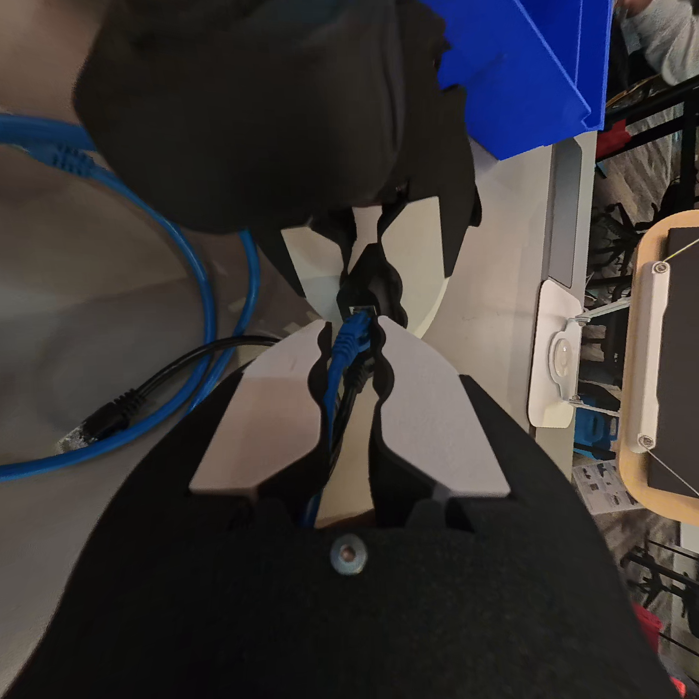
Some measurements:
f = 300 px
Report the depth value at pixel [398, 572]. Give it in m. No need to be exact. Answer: 0.05 meters
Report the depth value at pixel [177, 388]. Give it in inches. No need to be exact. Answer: 7 inches
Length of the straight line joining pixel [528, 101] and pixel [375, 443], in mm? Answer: 369 millimeters
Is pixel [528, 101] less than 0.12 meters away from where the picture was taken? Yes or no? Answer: no
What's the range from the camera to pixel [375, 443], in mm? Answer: 74 millimeters
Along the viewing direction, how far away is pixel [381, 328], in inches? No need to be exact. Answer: 5 inches
